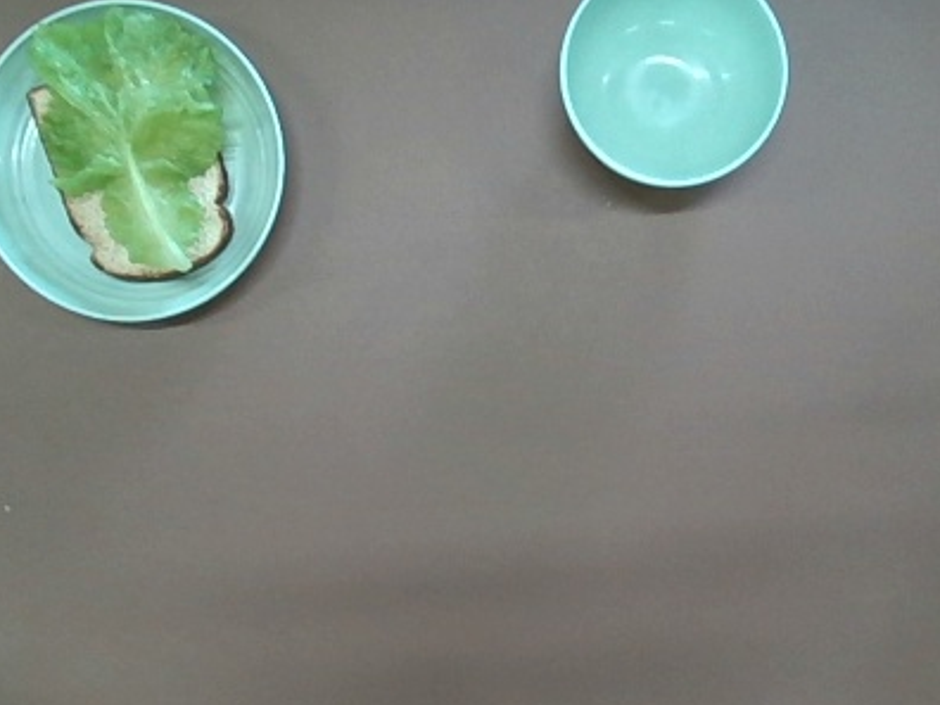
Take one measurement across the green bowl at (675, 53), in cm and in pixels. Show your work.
Real span ≈ 13.5 cm
Opposite edges: (561, 71), (786, 71)
Span in pixels = 786 - 561 = 225 px
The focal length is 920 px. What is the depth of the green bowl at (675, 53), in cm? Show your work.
Distance = focal length * real span / span in pixels = 920 * 13.5 / 225 = 55.2 cm
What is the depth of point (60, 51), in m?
0.563
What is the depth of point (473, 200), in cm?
59.9
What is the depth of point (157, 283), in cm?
59.5
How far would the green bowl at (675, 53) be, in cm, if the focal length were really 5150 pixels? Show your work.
Distance = focal length * real span / span in pixels = 5150 * 13.5 / 225 = 309.0 cm
